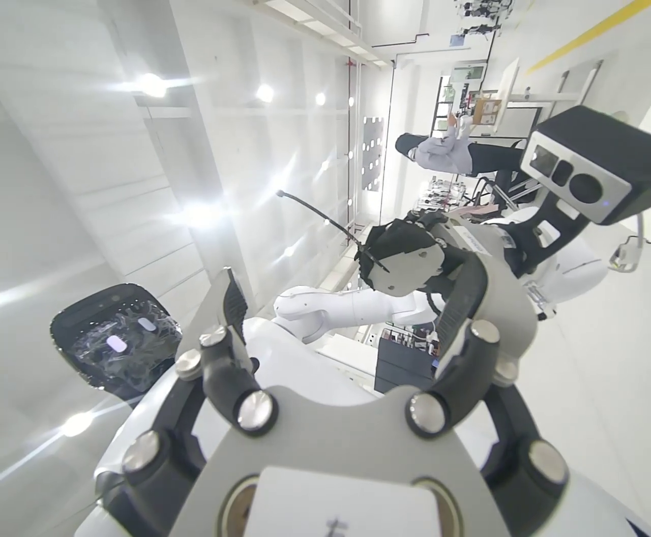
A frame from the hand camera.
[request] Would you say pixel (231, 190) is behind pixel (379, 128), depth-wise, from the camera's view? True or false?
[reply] False
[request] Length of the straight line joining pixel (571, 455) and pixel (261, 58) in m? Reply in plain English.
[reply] Taking depth into account, pixel (571, 455) and pixel (261, 58) are 6.0 meters apart.
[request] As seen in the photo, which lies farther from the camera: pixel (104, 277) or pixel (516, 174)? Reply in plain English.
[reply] Given pixel (104, 277) and pixel (516, 174), the farther one from the lens is pixel (104, 277).
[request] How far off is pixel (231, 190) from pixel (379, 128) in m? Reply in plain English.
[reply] distance from pixel (379, 128) to pixel (231, 190) is roughly 4.6 meters
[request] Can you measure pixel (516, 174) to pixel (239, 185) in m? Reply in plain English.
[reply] Pixel (516, 174) and pixel (239, 185) are 4.1 meters apart.
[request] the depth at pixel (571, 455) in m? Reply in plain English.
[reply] The photo places pixel (571, 455) at a depth of 1.3 meters.
